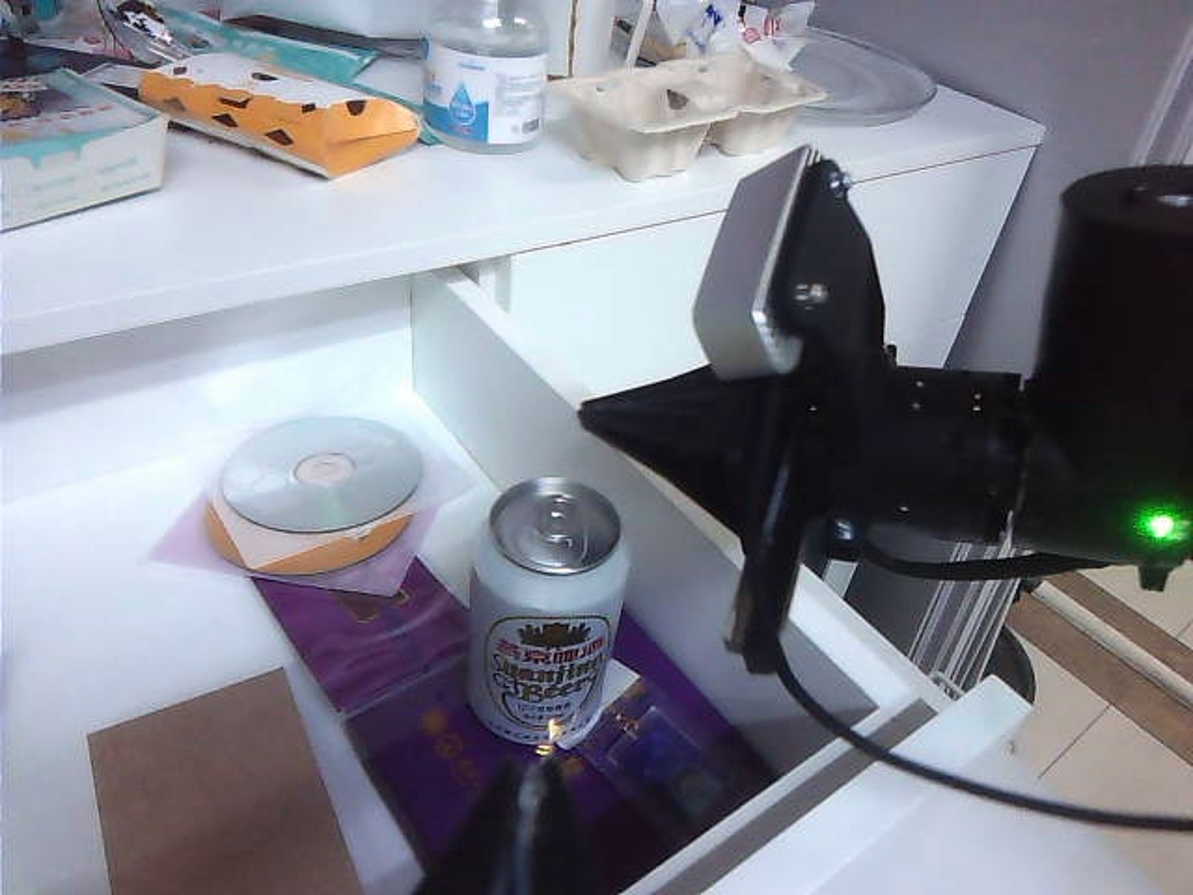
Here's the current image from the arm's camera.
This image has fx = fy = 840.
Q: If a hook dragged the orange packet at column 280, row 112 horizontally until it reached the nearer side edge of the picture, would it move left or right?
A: left
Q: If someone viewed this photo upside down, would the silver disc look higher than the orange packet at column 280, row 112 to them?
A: yes
